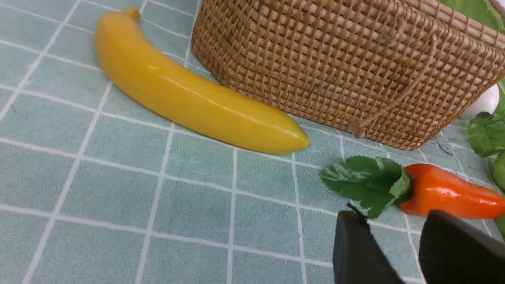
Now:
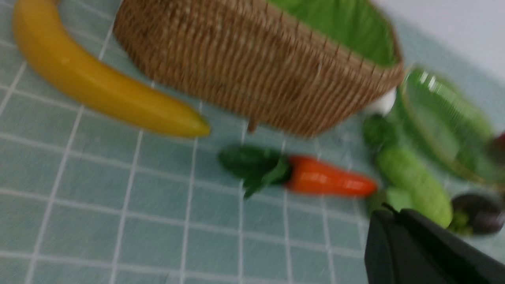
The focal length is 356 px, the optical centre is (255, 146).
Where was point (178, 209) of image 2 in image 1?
[290, 238]
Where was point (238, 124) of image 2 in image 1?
[334, 133]
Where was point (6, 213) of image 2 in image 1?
[101, 251]
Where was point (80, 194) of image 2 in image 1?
[181, 224]
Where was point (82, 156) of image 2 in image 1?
[177, 179]
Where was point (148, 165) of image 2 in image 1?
[249, 187]
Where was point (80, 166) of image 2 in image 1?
[177, 191]
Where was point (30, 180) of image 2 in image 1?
[125, 209]
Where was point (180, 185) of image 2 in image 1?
[287, 209]
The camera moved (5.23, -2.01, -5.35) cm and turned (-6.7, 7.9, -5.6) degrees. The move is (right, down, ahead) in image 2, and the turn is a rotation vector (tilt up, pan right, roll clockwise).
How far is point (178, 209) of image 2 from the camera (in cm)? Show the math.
In image 1: (290, 238)
Lens distortion: small
With the camera's turn undone = (290, 238) rotated by (6.7, -7.9, 5.6) degrees = (234, 195)
Shift in x = 234 - 178 = 56 px
Pixels from centre = 234 - 255 = -21 px
Depth = (focal length * move right - pixels from centre * move ahead) / shift = (356 * 5.23 - (-21) * (-5.35)) / 56 = (1861.88 - 112.35) / 56 = 1749.53 / 56 = 31.2 cm
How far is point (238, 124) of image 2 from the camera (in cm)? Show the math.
In image 1: (334, 133)
Lens distortion: small
With the camera's turn undone = (334, 133) rotated by (6.7, -7.9, 5.6) degrees = (287, 97)
Shift in x = 287 - 238 = 49 px
Pixels from centre = 287 - 255 = 32 px
Depth = (focal length * move right - pixels from centre * move ahead) / shift = (356 * 5.23 - 32 * (-5.35)) / 49 = (1861.88 - (-171.2)) / 49 = 2033.08 / 49 = 41.5 cm
